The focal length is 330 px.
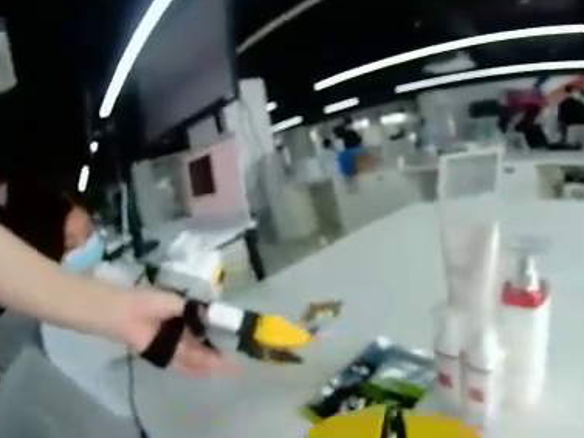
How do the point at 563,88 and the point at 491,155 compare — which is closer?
the point at 491,155

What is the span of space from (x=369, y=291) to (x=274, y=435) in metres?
0.34

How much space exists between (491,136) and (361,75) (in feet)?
6.73

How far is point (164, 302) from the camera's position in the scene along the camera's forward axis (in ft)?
1.04

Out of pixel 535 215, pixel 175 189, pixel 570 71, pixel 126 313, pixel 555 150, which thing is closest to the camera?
pixel 126 313

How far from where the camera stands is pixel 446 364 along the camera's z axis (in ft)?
0.76

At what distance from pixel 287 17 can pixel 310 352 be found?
3701 mm

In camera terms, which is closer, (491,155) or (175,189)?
(491,155)

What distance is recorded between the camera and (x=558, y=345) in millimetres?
267

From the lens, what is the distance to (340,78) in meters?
4.54

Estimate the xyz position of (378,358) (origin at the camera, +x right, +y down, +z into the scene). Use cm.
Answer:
(10.3, 17.4, 37.2)

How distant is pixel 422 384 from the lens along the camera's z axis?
300 millimetres

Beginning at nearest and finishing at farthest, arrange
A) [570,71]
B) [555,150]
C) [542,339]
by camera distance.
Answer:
[542,339]
[555,150]
[570,71]

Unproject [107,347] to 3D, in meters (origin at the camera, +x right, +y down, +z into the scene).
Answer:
(-0.400, 0.239, 0.569)

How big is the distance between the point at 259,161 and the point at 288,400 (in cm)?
412.4

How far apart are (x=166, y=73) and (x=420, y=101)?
397.7 cm

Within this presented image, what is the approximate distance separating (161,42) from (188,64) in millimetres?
249

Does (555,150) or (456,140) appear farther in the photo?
(456,140)

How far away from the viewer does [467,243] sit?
236mm

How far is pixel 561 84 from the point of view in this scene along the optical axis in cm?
283.2

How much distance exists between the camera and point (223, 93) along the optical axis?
2.218 ft

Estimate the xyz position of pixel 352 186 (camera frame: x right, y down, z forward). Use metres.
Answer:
(0.547, -0.301, 2.982)

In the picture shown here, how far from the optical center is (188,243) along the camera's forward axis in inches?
14.21
